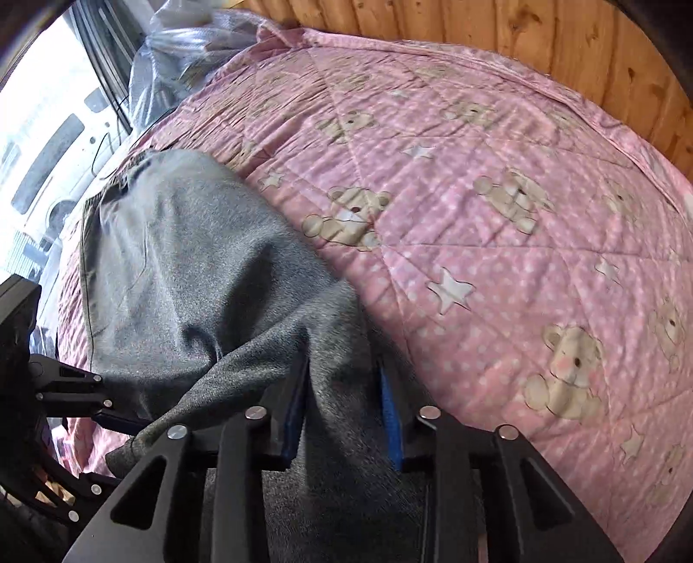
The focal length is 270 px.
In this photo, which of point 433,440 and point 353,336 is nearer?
point 433,440

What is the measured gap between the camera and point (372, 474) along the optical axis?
9.1cm

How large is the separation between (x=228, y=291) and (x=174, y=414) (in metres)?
0.074

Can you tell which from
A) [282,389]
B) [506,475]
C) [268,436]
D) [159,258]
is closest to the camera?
[506,475]

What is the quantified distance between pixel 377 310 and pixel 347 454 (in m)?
0.075

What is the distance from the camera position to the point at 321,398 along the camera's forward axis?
102 mm

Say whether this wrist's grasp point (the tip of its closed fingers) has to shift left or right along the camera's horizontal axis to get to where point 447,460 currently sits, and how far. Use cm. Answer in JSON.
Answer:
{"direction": "right", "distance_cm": 2.6}

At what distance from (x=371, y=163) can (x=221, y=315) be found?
0.156 m

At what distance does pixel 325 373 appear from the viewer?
4.16 inches

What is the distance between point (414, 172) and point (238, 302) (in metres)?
0.150

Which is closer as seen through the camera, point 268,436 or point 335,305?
point 268,436

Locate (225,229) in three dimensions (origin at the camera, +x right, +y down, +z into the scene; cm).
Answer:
(-8.0, -4.5, 16.6)

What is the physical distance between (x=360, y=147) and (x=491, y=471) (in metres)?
0.236

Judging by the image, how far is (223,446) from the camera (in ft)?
0.191

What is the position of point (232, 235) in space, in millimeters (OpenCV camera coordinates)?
(-72, -40, 162)

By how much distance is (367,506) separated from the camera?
0.086 meters

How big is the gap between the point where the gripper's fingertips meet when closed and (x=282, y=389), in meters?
0.045

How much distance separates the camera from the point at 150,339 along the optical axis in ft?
0.490

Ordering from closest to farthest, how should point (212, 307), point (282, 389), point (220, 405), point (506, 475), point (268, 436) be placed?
point (506, 475) → point (268, 436) → point (282, 389) → point (220, 405) → point (212, 307)

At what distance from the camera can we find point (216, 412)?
0.360 ft

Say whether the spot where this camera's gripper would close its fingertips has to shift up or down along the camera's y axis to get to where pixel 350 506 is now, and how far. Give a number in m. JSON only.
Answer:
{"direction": "down", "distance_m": 0.052}

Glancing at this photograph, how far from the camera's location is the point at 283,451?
63mm

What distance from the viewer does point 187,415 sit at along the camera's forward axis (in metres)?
0.105

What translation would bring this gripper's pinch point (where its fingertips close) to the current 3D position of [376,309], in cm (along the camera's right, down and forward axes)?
(1.7, -2.9, 1.2)

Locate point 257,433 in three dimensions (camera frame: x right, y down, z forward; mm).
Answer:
(-25, 41, 68)

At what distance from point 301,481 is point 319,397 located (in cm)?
4.0

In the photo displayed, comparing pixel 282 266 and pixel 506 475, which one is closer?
pixel 506 475
